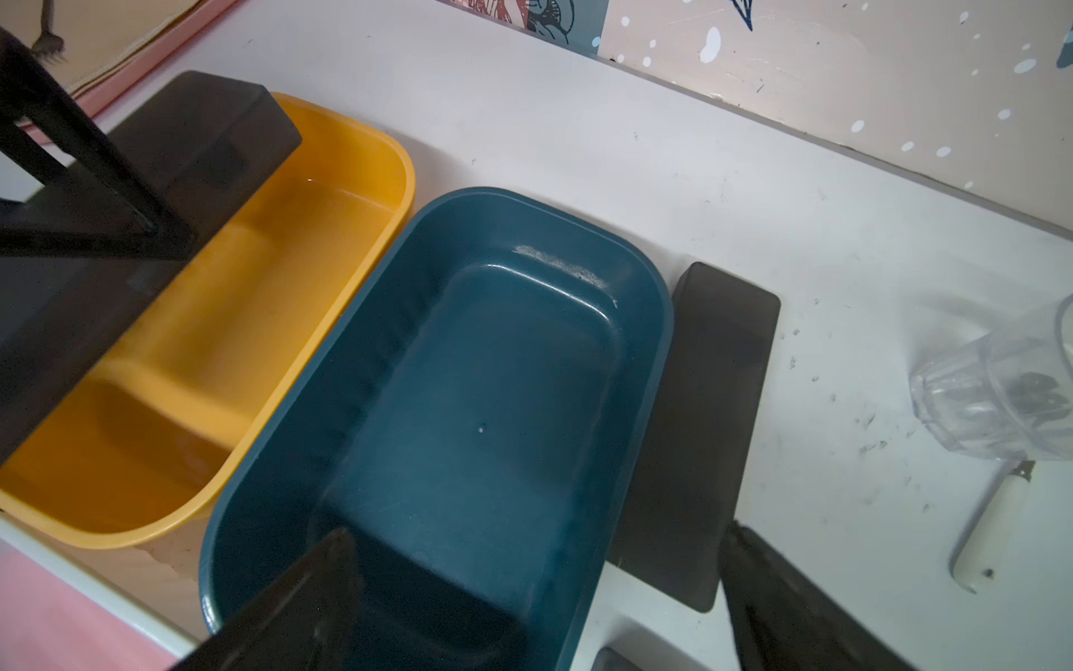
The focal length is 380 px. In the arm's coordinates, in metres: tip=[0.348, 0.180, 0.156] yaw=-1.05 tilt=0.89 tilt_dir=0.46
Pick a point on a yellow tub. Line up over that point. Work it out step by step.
Yellow tub: at (128, 462)
Going straight down, the gripper lands at: (521, 530)
Offset right in the picture ≈ -0.230 m
Offset up in the picture ≈ 0.032 m
Picture right, in the arm's axes = (cos(yaw), sin(yaw)) = (cos(-1.05), sin(-1.05)) = (0.498, -0.867)
Picture up, in the arm's axes = (-sin(yaw), cos(yaw)) = (0.867, 0.498)
Move = offset right × picture right + offset up × picture up = -0.230 × (0.498, -0.867) + 0.032 × (0.867, 0.498) = (-0.087, 0.215) m
Target = tip + move = (0.348, 0.180) + (-0.087, 0.215) = (0.261, 0.395) m
Length of the move = √((-0.087)² + 0.215²) = 0.232 m
Lined up before the move (within 0.02 m)? 0.232 ≥ 0.02, so no
